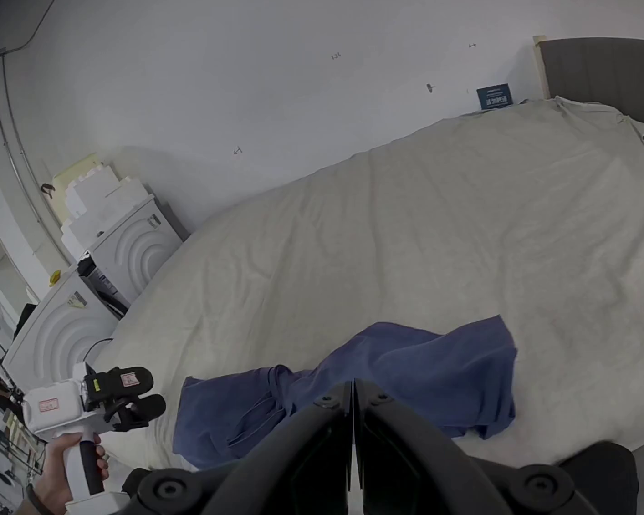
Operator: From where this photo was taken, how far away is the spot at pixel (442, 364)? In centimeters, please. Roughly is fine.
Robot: Somewhere near 17 cm.
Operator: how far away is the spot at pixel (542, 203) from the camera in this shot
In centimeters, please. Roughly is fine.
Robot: I'd estimate 32 cm.
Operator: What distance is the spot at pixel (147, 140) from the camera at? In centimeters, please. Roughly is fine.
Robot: It's about 125 cm away.
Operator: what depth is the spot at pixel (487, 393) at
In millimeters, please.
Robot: I'd say 147 mm.
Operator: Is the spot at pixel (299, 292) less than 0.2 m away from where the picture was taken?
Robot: no
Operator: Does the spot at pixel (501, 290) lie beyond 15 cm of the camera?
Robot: yes
